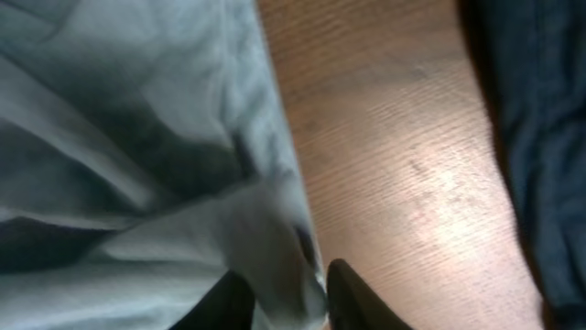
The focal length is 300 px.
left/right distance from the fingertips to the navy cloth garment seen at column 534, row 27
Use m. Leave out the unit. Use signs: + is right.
0.080

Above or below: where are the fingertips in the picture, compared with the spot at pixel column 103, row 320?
above

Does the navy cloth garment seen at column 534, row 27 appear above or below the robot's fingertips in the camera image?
above

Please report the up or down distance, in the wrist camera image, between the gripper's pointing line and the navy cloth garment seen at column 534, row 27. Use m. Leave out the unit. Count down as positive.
-0.072

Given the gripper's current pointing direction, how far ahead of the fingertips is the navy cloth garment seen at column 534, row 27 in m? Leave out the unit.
0.035

